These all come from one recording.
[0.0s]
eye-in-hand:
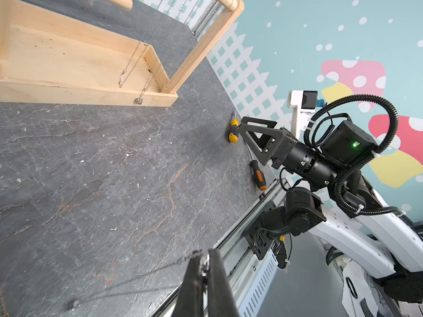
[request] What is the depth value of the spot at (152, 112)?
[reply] 42.3 cm
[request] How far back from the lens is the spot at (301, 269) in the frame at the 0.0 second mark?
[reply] 56.1 cm
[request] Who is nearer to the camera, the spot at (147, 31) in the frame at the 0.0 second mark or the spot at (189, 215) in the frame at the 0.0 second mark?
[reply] the spot at (189, 215) in the frame at the 0.0 second mark
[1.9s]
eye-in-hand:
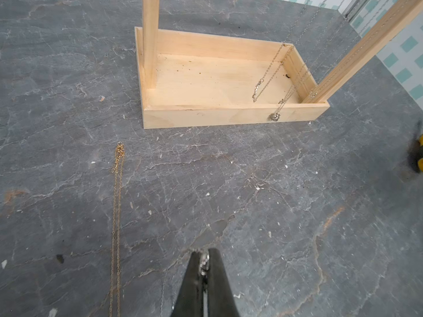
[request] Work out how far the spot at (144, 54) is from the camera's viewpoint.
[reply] 23.3 cm
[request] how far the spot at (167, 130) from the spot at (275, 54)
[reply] 27.7 cm
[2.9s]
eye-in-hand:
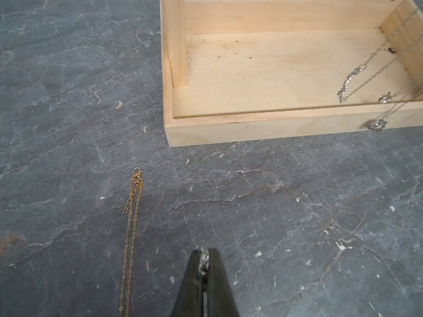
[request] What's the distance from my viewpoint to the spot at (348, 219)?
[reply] 17.9 cm
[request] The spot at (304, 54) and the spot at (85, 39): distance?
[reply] 26.8 cm
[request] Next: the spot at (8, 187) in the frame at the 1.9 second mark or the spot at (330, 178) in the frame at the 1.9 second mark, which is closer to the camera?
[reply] the spot at (8, 187) in the frame at the 1.9 second mark
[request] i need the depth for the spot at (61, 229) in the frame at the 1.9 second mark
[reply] 18.1 cm
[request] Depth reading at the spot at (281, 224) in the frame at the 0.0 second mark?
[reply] 47.0 cm
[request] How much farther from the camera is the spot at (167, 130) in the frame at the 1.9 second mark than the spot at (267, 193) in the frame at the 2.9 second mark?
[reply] 8.4 cm
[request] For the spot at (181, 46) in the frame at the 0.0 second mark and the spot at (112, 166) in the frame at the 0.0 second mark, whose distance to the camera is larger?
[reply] the spot at (181, 46) in the frame at the 0.0 second mark
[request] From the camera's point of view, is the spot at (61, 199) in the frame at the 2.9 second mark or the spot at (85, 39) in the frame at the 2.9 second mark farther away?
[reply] the spot at (85, 39) in the frame at the 2.9 second mark
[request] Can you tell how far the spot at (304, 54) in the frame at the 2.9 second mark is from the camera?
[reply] 24.2 cm
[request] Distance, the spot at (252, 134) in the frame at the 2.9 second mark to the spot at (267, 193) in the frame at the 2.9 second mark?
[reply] 5.3 cm
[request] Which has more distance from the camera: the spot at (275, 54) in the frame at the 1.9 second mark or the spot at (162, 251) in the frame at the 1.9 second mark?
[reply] the spot at (275, 54) in the frame at the 1.9 second mark
